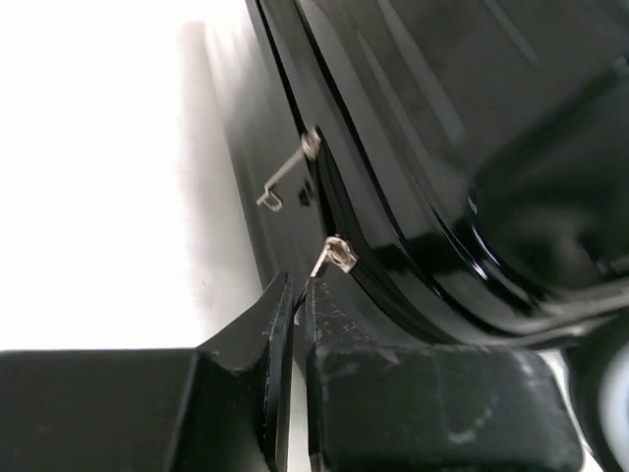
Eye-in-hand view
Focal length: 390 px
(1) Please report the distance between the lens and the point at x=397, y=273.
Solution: Somewhere near 205 mm.
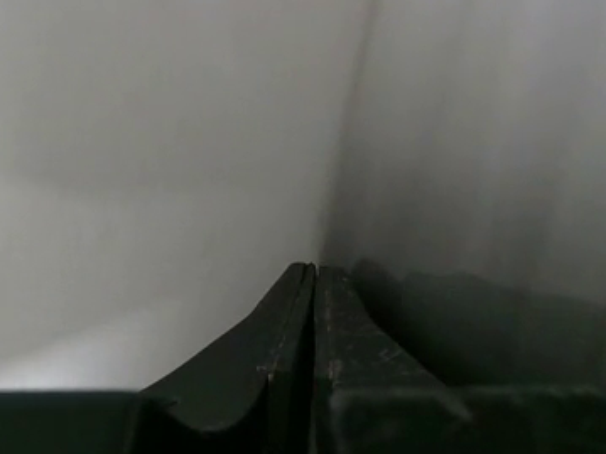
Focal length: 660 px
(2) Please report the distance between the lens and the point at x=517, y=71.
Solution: Somewhere near 127 mm.
